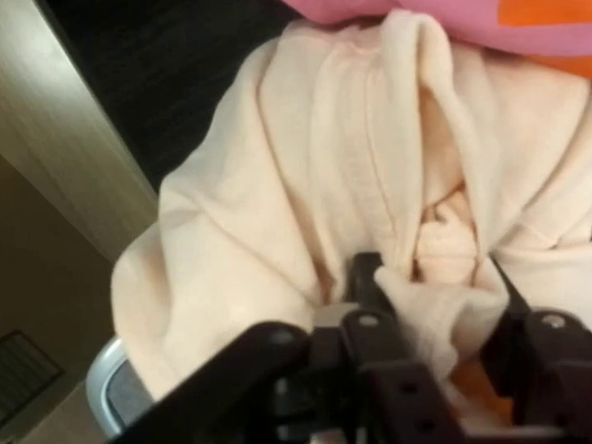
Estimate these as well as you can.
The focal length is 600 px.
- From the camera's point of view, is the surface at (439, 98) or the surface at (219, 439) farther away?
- The surface at (439, 98).
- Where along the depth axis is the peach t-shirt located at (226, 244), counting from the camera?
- ~6.2in.
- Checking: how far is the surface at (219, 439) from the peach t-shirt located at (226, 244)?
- ~2.7in.
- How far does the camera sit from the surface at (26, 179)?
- ~21.5in.
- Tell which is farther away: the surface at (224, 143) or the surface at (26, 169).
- The surface at (26, 169).
